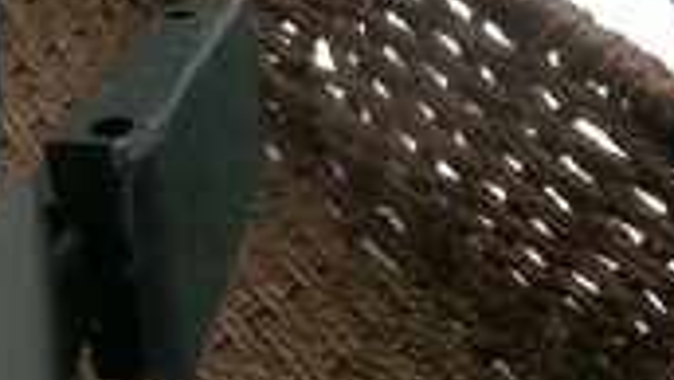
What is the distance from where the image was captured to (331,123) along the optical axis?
0.763 ft

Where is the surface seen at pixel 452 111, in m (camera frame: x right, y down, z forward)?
(0.027, -0.018, 0.191)

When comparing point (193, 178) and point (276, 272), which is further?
point (276, 272)

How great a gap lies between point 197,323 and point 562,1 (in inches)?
3.75

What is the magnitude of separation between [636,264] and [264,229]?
0.12 metres

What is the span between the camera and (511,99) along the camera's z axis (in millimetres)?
174

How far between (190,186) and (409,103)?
0.393ft

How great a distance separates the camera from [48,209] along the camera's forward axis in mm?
82

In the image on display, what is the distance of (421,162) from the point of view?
209mm

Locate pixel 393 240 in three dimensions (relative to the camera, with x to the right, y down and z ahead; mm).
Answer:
(17, 15, 249)

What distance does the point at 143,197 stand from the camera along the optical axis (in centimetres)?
8.0

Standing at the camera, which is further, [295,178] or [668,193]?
[295,178]

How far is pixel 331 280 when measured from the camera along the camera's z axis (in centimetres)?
24.8

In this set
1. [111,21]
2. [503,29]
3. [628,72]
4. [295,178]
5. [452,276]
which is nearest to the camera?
[628,72]

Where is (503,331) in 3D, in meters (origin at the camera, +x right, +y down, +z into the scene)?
(0.045, 0.038, 0.227)

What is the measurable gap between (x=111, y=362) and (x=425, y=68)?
12.2 centimetres

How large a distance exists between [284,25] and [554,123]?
9.5cm

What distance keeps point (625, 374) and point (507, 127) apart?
6.3 centimetres

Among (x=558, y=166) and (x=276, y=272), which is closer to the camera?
(x=558, y=166)

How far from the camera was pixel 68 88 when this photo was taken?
0.29 metres

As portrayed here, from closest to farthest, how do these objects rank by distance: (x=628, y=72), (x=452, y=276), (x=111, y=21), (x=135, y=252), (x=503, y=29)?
(x=135, y=252) → (x=628, y=72) → (x=503, y=29) → (x=452, y=276) → (x=111, y=21)

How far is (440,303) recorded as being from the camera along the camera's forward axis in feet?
0.80

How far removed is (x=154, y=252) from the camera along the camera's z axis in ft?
0.27
